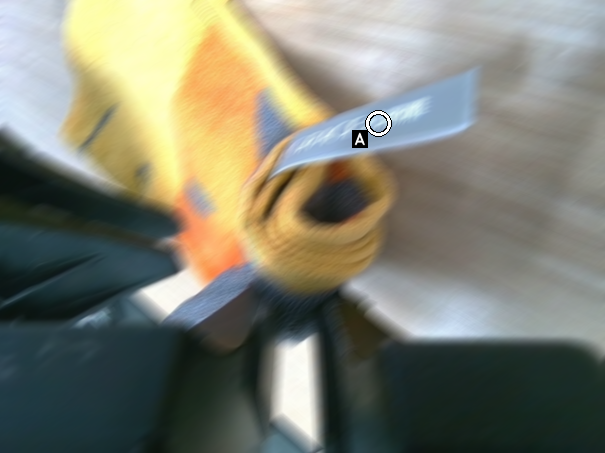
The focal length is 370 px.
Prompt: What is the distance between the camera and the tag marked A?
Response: From the viewpoint of this photo, the tag marked A is 7.9 centimeters away.

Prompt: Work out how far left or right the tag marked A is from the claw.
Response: Lining my fingers up with the tag marked A takes a sideways move of 1.9 centimeters to the right.

